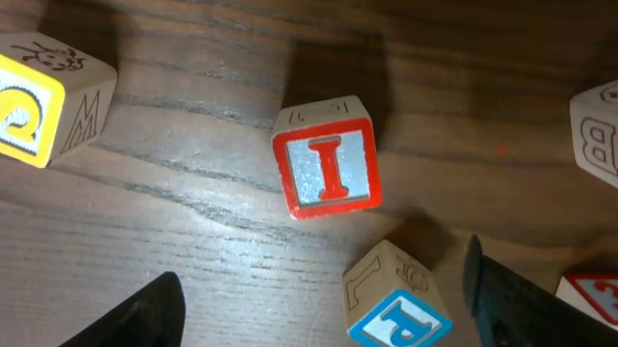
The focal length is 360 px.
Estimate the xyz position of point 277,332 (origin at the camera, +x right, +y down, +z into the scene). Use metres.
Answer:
(-0.015, 0.077, 0.176)

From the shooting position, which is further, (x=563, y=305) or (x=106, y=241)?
(x=106, y=241)

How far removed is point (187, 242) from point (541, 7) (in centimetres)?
16.1

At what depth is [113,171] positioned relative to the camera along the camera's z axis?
0.142 m

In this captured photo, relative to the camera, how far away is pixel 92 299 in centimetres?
16.8

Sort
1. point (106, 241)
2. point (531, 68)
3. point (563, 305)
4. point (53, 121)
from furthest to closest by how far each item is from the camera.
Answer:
point (106, 241), point (531, 68), point (53, 121), point (563, 305)

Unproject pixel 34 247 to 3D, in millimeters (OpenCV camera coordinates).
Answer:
(-119, 32, 157)

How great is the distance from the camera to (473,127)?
13.4cm

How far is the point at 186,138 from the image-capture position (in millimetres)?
136

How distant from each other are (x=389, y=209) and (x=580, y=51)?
0.089 meters

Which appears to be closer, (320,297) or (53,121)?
(53,121)

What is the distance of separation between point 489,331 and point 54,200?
162 mm

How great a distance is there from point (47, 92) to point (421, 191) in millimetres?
130

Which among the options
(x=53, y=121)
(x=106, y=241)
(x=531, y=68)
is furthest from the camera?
(x=106, y=241)

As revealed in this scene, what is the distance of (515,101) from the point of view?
129mm

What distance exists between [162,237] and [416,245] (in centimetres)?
10.9

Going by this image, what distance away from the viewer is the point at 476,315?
0.088 m

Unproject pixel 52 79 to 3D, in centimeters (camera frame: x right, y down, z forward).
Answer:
(-7.1, -2.6, 9.9)

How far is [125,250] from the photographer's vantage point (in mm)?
157

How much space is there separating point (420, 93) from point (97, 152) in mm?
125

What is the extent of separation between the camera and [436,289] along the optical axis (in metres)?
0.146

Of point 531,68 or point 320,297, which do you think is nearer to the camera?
point 531,68

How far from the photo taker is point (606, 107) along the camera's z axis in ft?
0.373
